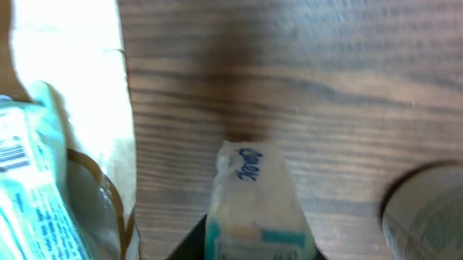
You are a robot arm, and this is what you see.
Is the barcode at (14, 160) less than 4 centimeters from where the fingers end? no
